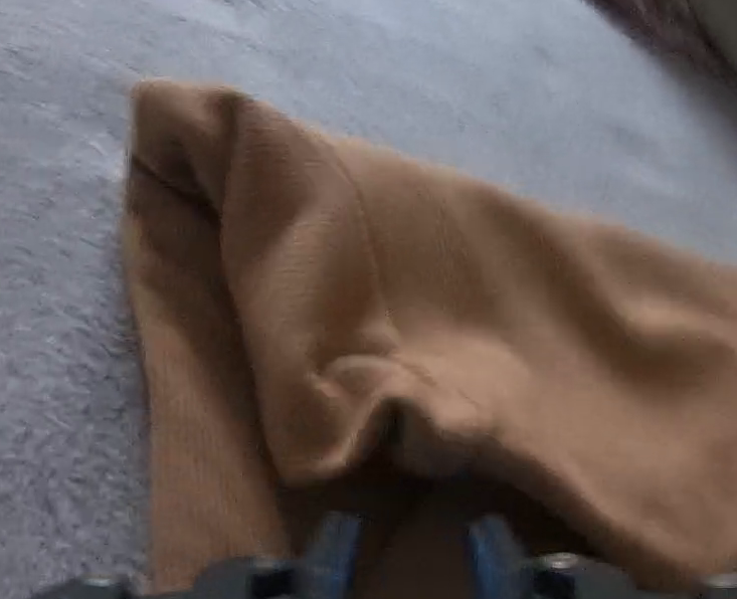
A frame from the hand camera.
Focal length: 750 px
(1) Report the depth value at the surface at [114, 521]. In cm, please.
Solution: Judging by eye, the surface at [114, 521] is 14.7cm from the camera.
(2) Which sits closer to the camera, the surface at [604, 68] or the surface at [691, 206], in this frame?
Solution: Comparing how far the surface at [604, 68] and the surface at [691, 206] are from the camera, the nearer is the surface at [691, 206].
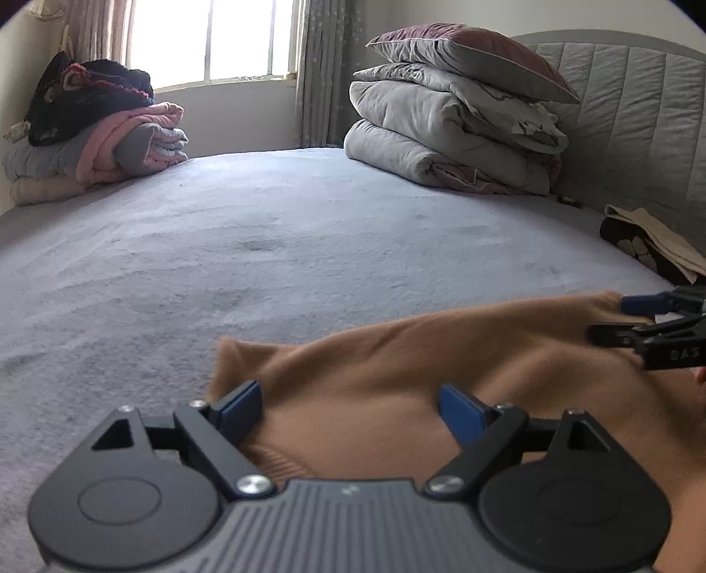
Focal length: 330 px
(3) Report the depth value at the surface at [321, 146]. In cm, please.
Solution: Judging by eye, the surface at [321, 146] is 214.3cm from the camera.
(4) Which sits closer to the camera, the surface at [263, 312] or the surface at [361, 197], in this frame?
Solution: Comparing how far the surface at [263, 312] and the surface at [361, 197] are from the camera, the nearer is the surface at [263, 312].
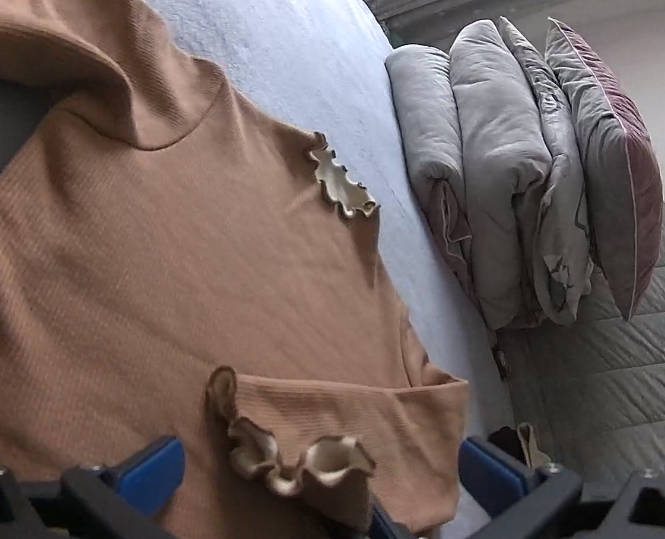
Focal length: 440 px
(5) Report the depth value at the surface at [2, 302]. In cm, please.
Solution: Judging by eye, the surface at [2, 302] is 9.8cm from the camera.
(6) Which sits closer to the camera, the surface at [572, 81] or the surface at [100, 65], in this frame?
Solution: Comparing how far the surface at [572, 81] and the surface at [100, 65] are from the camera, the nearer is the surface at [100, 65].
